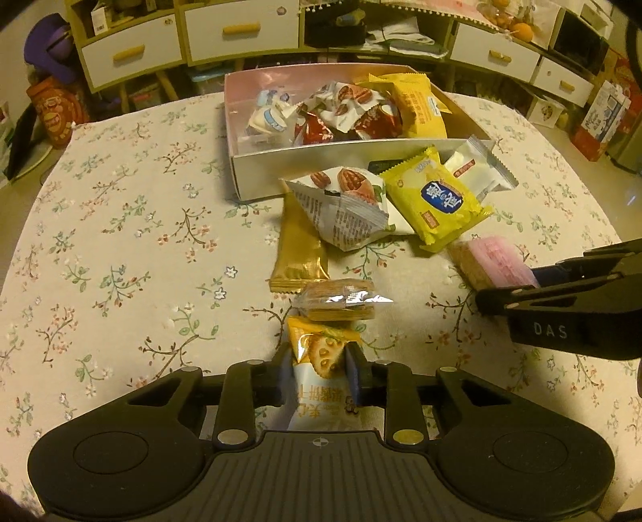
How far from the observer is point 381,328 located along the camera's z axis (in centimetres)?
19.2

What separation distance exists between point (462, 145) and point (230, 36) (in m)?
0.916

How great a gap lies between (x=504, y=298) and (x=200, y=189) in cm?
26.1

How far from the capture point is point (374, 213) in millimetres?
170

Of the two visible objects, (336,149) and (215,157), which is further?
(215,157)

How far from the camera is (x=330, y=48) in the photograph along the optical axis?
813mm

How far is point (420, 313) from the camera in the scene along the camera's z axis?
0.197m

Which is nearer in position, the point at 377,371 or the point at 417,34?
the point at 377,371

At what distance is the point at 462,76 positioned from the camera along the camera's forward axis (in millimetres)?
984

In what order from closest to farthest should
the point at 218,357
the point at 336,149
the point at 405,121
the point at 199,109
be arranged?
the point at 218,357
the point at 336,149
the point at 405,121
the point at 199,109

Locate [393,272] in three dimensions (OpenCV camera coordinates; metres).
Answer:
(0.051, -0.004, 0.212)

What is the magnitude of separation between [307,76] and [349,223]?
0.887ft

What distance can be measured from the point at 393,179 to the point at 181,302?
193 millimetres

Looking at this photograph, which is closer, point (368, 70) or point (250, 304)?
point (250, 304)

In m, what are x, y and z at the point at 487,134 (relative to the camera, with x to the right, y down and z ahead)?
(0.171, -0.148, 0.251)

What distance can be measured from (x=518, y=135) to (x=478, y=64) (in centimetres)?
86.4

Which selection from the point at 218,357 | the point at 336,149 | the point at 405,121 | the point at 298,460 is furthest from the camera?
the point at 405,121

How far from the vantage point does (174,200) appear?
0.246 m

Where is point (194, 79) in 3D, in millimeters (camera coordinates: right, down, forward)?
(-459, -711, 830)

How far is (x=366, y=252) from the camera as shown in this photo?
8.69 inches

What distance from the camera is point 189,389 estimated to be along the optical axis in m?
0.080

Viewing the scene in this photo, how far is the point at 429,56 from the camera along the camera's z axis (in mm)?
841

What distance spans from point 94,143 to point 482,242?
0.485m
